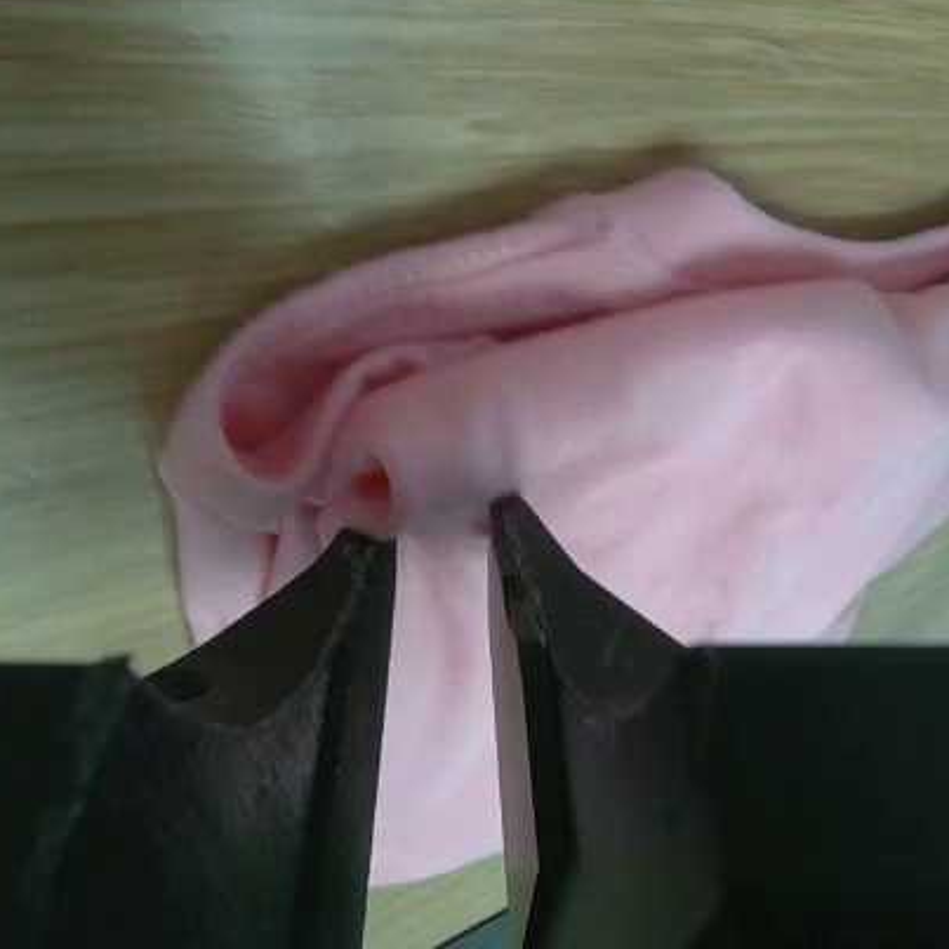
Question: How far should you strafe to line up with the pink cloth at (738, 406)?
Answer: 5 centimetres right

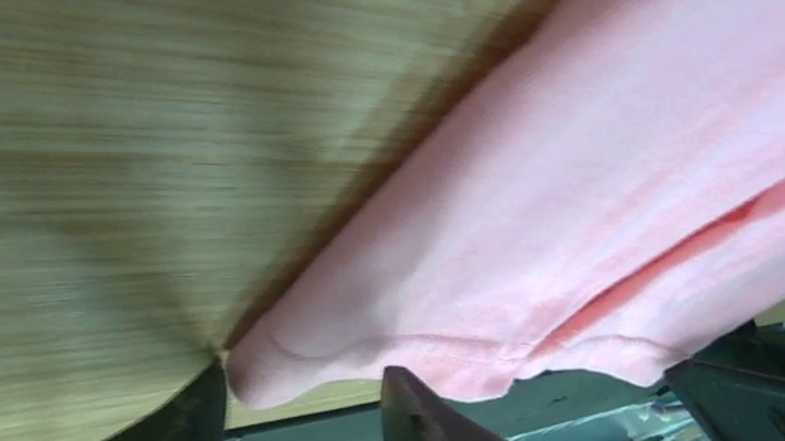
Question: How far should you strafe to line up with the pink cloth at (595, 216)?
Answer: 6 centimetres right

